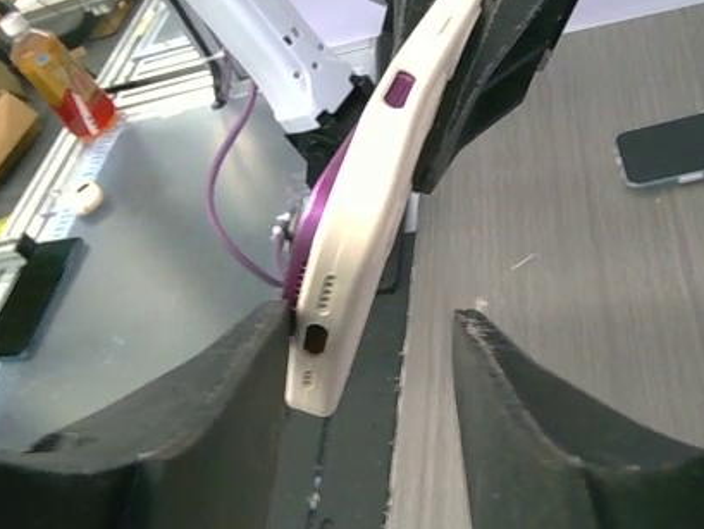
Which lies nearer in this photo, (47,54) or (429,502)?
(429,502)

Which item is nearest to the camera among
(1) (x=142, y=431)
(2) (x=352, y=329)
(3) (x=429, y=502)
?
(1) (x=142, y=431)

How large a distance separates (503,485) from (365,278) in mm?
61

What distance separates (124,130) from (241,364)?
93.5cm

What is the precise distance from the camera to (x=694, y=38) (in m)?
0.657

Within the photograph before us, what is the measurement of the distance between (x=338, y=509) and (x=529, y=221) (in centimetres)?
29.1

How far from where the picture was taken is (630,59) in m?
0.675

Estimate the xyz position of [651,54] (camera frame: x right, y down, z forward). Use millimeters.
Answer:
(307, -215, 666)

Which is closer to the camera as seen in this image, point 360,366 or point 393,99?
point 393,99

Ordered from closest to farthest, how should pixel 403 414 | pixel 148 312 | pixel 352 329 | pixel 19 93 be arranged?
1. pixel 352 329
2. pixel 403 414
3. pixel 148 312
4. pixel 19 93

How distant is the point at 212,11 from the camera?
19.41 inches

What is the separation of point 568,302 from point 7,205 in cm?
257.9

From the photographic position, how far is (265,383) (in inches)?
4.87

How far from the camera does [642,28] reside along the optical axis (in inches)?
27.39

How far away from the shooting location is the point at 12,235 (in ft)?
2.944

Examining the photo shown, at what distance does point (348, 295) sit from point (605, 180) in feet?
1.678

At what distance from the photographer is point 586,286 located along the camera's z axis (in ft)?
1.752

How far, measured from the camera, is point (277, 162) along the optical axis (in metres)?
0.786

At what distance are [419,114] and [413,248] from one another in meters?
0.469

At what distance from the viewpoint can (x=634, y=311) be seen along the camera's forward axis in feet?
1.657

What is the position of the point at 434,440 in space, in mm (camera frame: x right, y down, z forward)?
(62, 130, 505)

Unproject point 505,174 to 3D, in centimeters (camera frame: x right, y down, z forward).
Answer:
(14.8, -8.6, 64.2)

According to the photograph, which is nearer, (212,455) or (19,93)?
(212,455)
